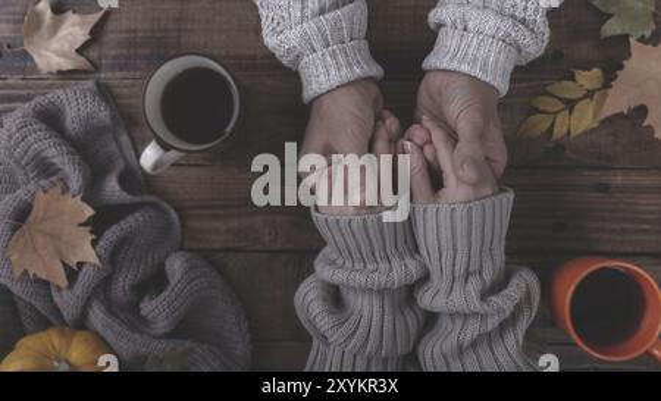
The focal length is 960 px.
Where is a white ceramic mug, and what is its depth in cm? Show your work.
Location: (157, 124)
Opposite edges: (152, 174), (203, 56)
Size in pixels = √((203 − 152)² + (174 − 56)²) = 129 px
Real size ≈ 11.5 cm
Distance from the camera = focal length × real size ÷ size in pixels = 960 × 11.5 ÷ 129 = 85.6 cm
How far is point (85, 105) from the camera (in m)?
0.93
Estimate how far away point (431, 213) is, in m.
0.85
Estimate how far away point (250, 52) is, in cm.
93.7
